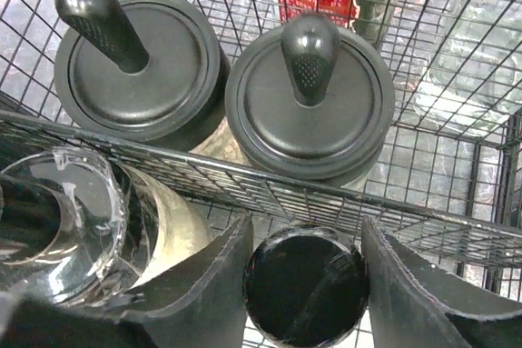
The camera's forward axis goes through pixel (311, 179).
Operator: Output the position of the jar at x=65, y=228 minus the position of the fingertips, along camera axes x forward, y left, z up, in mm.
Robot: -28, 75, 2
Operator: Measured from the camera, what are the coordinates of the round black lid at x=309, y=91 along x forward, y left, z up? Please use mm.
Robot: 126, 1, 28
